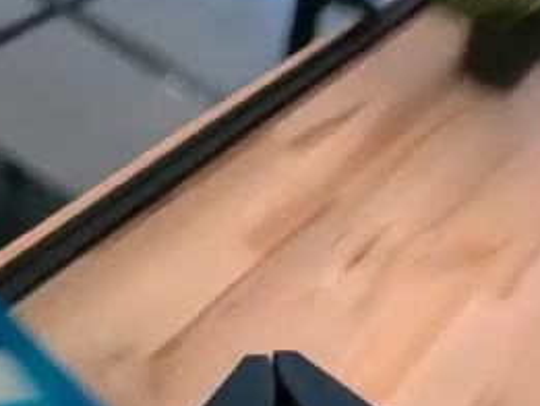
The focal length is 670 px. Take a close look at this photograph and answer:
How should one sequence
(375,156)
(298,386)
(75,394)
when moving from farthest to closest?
(375,156), (75,394), (298,386)

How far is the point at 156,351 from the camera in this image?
1.415 feet

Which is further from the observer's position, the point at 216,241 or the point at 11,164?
the point at 11,164

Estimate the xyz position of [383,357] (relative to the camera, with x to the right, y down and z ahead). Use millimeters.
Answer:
(76, 104, 453)

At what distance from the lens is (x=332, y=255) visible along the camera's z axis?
0.509m

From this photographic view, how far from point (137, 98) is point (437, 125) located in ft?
4.736

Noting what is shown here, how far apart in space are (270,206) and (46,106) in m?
1.510

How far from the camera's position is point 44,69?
6.531 feet

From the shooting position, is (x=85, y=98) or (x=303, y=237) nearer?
(x=303, y=237)

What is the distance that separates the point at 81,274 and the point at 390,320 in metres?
0.220

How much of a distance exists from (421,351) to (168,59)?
1781 millimetres

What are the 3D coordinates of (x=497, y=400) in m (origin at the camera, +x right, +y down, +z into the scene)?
(0.147, 0.129, 0.440)

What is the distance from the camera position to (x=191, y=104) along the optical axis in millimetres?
1962

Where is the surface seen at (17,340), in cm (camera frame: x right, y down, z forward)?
(-14.1, 7.6, 35.7)

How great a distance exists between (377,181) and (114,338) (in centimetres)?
26.0

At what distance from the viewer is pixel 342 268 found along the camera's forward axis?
0.503 m

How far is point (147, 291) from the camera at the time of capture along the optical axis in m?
0.464

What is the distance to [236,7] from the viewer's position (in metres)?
2.354

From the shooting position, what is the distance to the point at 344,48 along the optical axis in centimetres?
68.7

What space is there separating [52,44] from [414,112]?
1707 millimetres

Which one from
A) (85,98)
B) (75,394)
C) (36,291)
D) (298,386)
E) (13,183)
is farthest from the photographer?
(85,98)

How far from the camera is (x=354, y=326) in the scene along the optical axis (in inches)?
18.40
